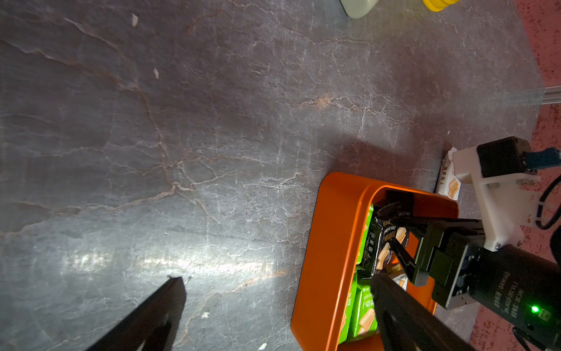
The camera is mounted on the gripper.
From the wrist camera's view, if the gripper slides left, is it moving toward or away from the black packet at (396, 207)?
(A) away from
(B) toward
(A)
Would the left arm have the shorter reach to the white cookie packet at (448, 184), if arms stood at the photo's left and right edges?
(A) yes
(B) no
(B)
